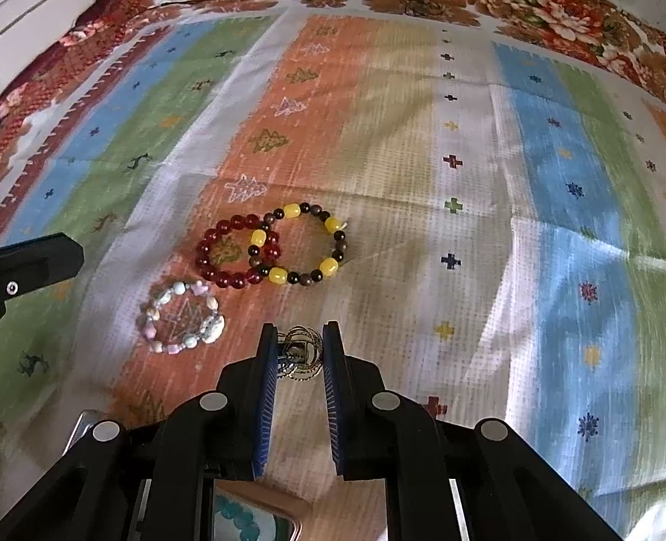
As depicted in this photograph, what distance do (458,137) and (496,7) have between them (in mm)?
489

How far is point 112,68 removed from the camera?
1.569 ft

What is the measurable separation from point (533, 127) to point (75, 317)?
1.738ft

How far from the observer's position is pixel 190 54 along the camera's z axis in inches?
18.20

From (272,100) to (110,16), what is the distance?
0.73 m

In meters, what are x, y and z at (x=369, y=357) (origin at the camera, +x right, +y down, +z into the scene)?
(0.026, 0.061, 0.242)

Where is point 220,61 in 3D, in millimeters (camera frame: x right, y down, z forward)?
(-163, -312, 438)

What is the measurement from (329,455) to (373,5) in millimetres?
701

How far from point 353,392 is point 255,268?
19.6 centimetres

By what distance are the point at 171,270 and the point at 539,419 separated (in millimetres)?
317

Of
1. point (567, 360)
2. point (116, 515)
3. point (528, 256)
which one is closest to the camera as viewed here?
point (116, 515)

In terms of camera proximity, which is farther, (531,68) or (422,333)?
(531,68)

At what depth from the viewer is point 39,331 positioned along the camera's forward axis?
24.2cm

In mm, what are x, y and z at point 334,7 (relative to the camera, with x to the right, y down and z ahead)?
(13, -488, 520)

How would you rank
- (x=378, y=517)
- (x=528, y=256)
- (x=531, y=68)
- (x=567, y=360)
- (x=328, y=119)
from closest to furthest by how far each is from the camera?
1. (x=378, y=517)
2. (x=567, y=360)
3. (x=528, y=256)
4. (x=328, y=119)
5. (x=531, y=68)

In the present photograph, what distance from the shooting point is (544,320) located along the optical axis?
245mm

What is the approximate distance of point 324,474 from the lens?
0.20m

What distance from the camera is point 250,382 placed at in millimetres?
88

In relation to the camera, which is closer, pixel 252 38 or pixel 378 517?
pixel 378 517

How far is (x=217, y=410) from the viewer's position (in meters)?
0.07

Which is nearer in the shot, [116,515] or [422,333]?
[116,515]

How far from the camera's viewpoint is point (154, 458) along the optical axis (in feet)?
0.20

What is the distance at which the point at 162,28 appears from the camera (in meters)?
0.54
